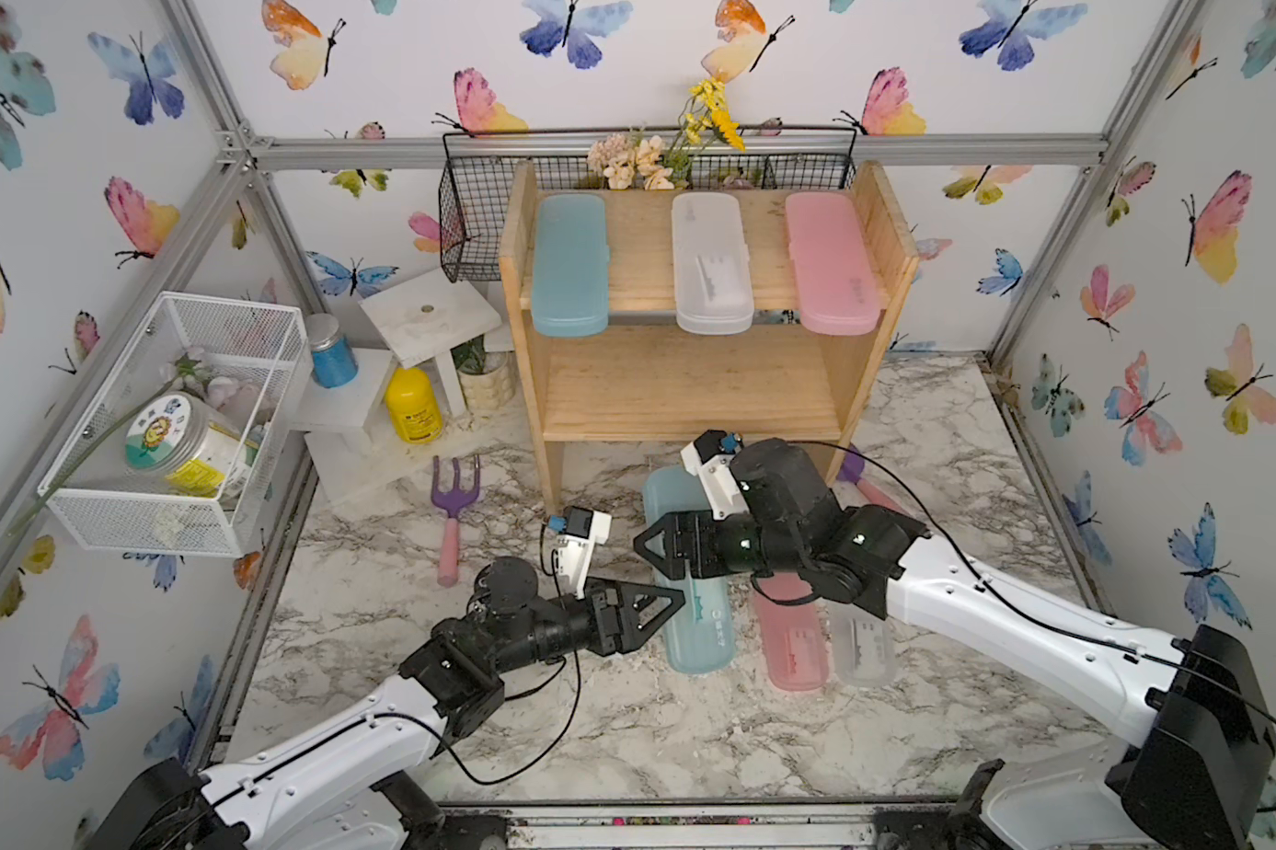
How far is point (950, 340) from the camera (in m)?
1.258
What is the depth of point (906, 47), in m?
0.878
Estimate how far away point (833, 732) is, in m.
0.839
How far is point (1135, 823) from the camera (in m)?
0.467
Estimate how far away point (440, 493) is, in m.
1.054
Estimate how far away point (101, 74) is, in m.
0.752
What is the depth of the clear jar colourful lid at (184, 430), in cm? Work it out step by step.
Actual size: about 7.0 cm
Edges: (183, 465), (185, 394)
Apparent size = sqrt((185 - 183)^2 + (465 - 394)^2) = 71 px
Focal length: about 690 px
Depth = focal length * actual size / apparent size = 690 * 7.0 / 71 = 68.0 cm
